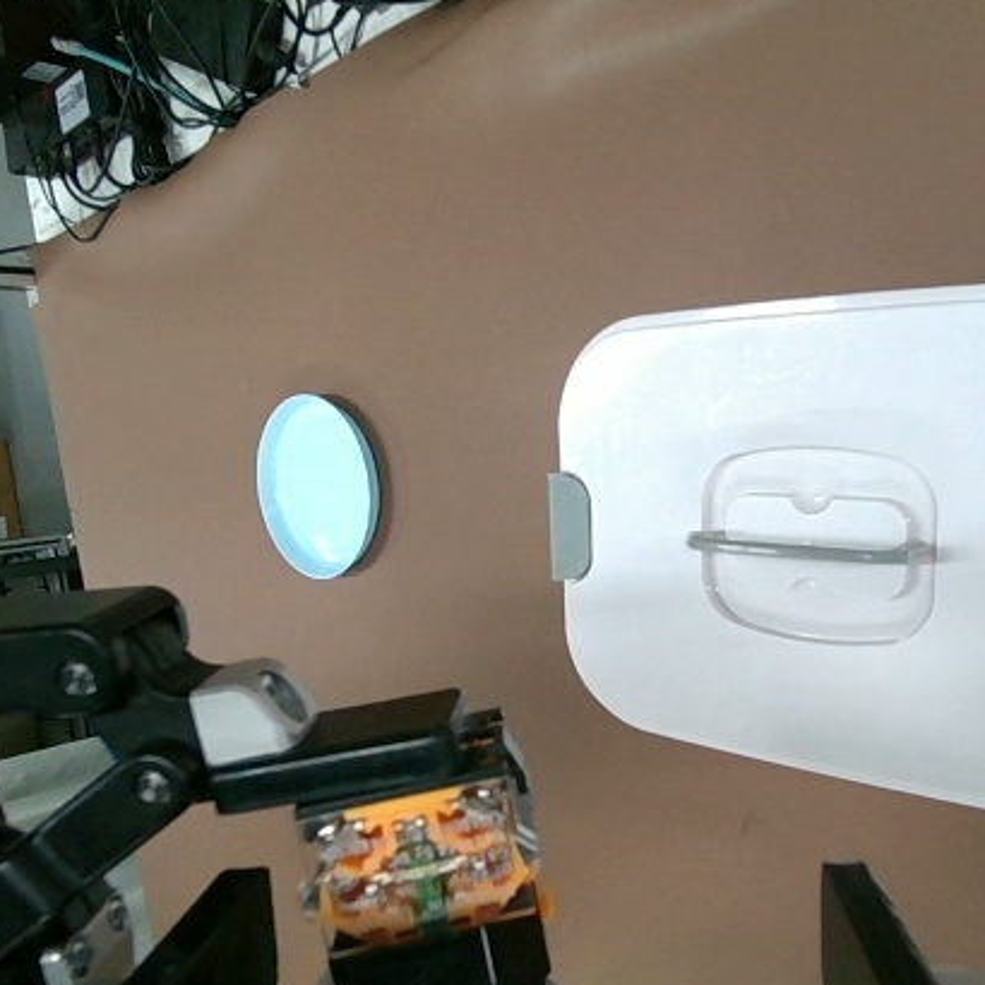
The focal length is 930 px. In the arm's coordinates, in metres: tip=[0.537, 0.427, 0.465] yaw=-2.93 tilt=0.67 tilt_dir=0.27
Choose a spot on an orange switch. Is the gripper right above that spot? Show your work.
Orange switch: at (419, 866)
Spot straight below the gripper: (547, 882)
Gap right in the picture: about 0.005 m, ignoring height (the point only appears left of the landing spot because of the viewpoint)
Gap up in the picture: about 0.018 m
Picture right, in the arm's axes = (cos(yaw), sin(yaw)) = (cos(-2.93), sin(-2.93)) = (-0.978, -0.210)
Picture up, in the arm's axes = (-sin(yaw), cos(yaw)) = (0.210, -0.978)
Move = gap right * picture right + gap up * picture up = 0.005 * (-0.978, -0.210) + 0.018 * (0.210, -0.978) = (-0.001, -0.019) m
Target = tip + move = (0.537, 0.427) + (-0.001, -0.019) = (0.536, 0.408) m
Length of the move = sqrt((-0.001)^2 + (-0.019)^2) = 0.019 m
Lined up (within 0.02 m)? 0.019 < 0.02, so yes
